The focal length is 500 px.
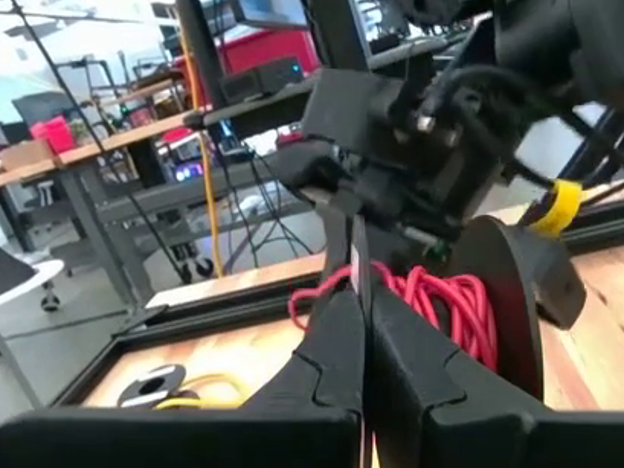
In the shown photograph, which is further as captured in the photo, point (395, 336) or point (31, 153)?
point (31, 153)

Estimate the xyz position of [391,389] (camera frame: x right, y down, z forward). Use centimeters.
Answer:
(1.2, 2.4, 7.6)

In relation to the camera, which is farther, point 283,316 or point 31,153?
point 31,153

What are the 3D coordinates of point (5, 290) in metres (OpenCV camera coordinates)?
(-1.001, 0.184, 1.618)

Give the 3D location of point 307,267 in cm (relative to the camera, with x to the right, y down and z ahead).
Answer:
(-0.6, 4.7, 69.5)

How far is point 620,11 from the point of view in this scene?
175 millimetres

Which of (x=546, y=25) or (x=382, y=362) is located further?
(x=546, y=25)

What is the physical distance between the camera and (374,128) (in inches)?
7.94

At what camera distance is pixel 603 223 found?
1.747ft

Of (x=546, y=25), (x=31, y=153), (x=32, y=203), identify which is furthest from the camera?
(x=32, y=203)

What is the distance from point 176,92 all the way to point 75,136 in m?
0.587

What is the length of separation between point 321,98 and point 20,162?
2.551 meters

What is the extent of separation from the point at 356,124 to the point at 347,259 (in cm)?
7.8

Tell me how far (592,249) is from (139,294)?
242.4 centimetres

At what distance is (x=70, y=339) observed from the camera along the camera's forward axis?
283.9 centimetres

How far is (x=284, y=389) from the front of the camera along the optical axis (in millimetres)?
62

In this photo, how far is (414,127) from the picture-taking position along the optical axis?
204mm

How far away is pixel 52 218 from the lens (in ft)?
10.353

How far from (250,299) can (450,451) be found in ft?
1.946

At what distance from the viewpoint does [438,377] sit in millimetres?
65

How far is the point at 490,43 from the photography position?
24.0 cm

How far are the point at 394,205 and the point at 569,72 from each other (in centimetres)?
9.4

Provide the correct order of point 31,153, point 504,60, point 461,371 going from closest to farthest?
point 461,371 < point 504,60 < point 31,153
